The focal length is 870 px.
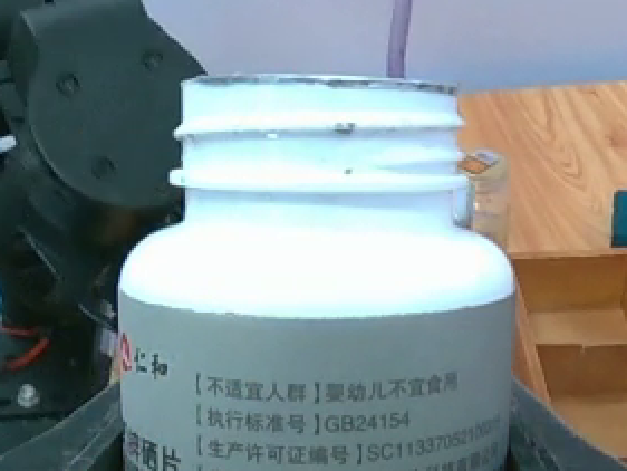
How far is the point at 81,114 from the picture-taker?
0.257 m

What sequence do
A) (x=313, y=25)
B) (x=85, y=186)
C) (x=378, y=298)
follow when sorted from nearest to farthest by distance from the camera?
(x=378, y=298) < (x=85, y=186) < (x=313, y=25)

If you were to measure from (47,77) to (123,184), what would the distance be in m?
0.038

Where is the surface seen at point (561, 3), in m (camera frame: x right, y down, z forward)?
(0.239, -0.223, 0.833)

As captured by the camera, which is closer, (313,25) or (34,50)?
(34,50)

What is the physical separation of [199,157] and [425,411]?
38 millimetres

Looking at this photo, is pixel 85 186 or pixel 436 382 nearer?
pixel 436 382

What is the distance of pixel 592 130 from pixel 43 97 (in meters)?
0.627

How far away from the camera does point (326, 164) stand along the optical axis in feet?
0.304

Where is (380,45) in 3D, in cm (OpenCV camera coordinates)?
(6.6, -18.4, 85.0)

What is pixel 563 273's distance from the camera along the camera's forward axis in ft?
1.894

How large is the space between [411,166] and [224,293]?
0.024 m

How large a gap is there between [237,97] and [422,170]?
0.071 feet

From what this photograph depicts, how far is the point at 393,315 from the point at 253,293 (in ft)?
0.048

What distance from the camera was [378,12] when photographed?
831 mm

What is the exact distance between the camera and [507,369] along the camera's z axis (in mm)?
102

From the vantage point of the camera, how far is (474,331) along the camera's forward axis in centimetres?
9.3

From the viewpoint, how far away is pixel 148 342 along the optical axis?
96 millimetres

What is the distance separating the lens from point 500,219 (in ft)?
1.951

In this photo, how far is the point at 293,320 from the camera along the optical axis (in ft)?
0.287

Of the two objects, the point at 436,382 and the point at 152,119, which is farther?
the point at 152,119

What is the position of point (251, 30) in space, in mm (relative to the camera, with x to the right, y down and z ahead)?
(-58, -194, 835)

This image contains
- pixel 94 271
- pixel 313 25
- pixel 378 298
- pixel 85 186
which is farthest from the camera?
pixel 313 25
